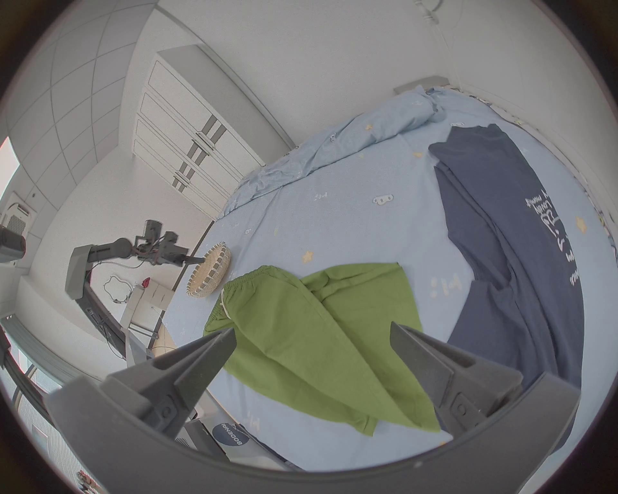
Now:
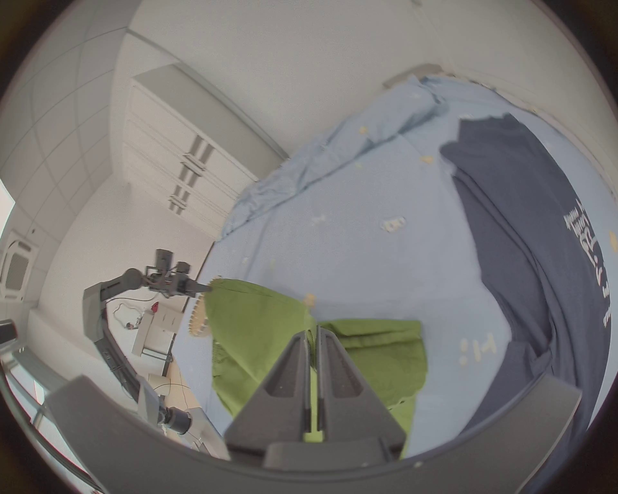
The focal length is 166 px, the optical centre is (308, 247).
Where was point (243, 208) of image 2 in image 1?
[249, 188]
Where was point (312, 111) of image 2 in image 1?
[324, 106]
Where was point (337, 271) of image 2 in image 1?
[334, 233]
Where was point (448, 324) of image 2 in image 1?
[421, 267]
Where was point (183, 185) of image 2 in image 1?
[190, 162]
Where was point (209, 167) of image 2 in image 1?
[218, 148]
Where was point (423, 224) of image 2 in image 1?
[406, 199]
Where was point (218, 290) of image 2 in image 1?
moved
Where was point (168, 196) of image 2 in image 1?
[173, 172]
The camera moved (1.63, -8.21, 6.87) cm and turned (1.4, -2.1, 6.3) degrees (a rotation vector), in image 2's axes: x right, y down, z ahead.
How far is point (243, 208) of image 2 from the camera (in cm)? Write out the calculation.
In image 1: (249, 188)
Lens distortion: small
With the camera's turn undone = (249, 188) rotated by (-1.4, 2.1, -6.3) degrees = (250, 200)
Disparity in y = 200 − 208 = -8 px, too small to triangulate
Estimated depth ≈ 97.5 cm
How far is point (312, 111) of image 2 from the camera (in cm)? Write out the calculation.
In image 1: (324, 106)
Lens distortion: too large to triangulate
Estimated depth ≈ 121.1 cm
